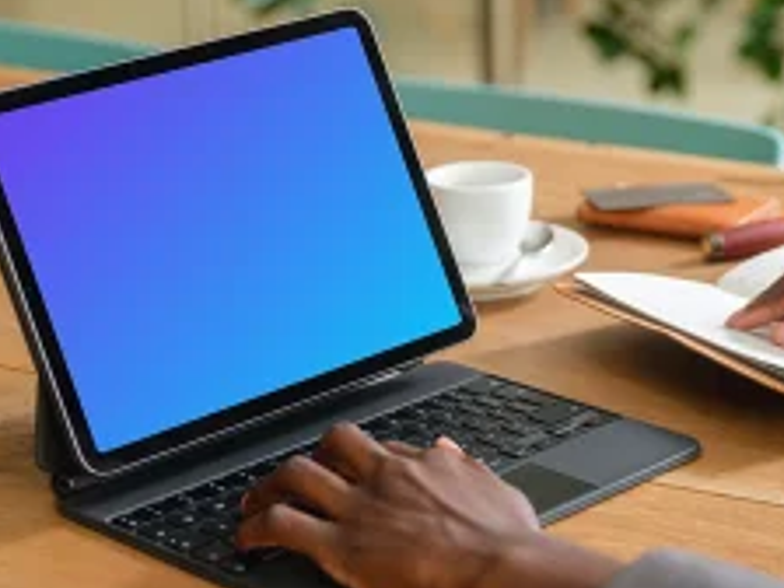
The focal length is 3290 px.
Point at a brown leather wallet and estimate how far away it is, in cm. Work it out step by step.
Location: (687, 218)
Edge pixels: (582, 222), (778, 211)
Size in pixels = √((778 − 582)² + (222 − 211)²) = 196 px
Real size ≈ 13.7 cm
Depth = focal length × real size ÷ size in pixels = 3290 × 13.7 ÷ 196 = 230.0 cm
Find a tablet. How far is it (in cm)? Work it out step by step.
Location: (211, 236)
Edge pixels: (1, 257), (428, 208)
Size in pixels = √((428 − 1)² + (257 − 208)²) = 430 px
Real size ≈ 25.0 cm
Depth = focal length × real size ÷ size in pixels = 3290 × 25.0 ÷ 430 = 191.3 cm
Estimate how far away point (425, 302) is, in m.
2.02
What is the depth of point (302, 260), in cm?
195.7
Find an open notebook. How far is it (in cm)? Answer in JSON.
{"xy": [747, 348], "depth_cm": 199.0}
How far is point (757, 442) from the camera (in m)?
1.93
